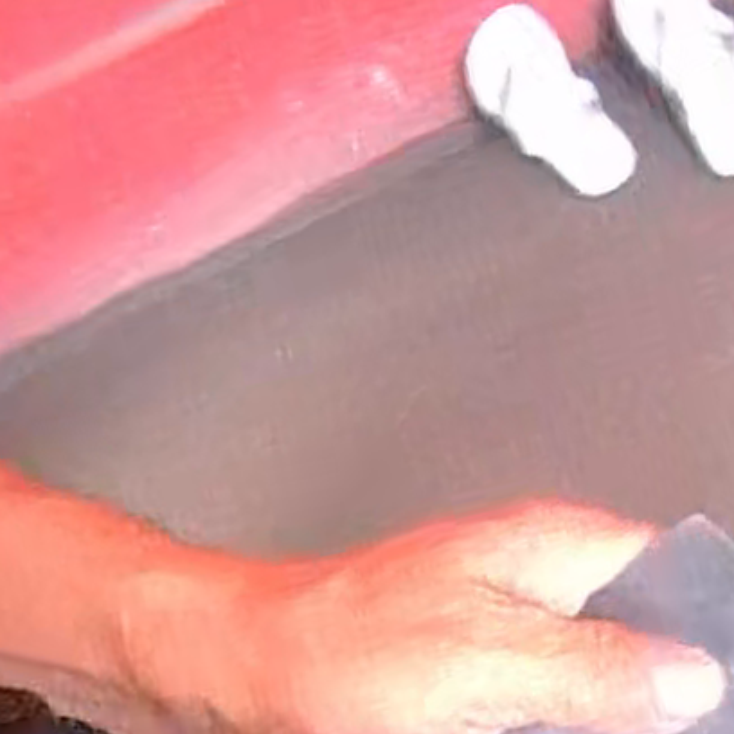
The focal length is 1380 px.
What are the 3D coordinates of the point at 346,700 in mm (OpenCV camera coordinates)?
(-5, 74, 301)

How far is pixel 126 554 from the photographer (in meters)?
0.346

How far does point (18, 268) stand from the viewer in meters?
1.422

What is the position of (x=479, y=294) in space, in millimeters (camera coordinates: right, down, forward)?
(140, -89, 1714)

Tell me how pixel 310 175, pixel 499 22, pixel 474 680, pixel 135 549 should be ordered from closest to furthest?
1. pixel 474 680
2. pixel 135 549
3. pixel 499 22
4. pixel 310 175

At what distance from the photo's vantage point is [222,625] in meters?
0.319

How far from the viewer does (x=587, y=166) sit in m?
1.561

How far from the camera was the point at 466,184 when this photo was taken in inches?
64.28

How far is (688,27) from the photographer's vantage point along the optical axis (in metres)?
1.519

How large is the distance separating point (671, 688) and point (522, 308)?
142.1cm

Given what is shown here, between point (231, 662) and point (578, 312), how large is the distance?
1441mm

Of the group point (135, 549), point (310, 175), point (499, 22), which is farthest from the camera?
point (310, 175)

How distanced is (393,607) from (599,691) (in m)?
0.051

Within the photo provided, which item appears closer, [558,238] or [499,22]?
[499,22]

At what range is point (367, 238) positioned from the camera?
5.469 ft

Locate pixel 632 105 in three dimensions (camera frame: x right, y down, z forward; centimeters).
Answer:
(30.0, -29.3, 157.6)

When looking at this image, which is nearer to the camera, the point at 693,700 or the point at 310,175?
the point at 693,700

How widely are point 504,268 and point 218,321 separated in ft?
1.159

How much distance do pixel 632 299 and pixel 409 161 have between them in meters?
0.330

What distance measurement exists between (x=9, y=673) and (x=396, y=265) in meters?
1.347

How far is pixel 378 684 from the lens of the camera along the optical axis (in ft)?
0.977

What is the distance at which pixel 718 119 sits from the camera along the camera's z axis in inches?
62.21

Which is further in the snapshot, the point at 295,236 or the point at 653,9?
the point at 295,236
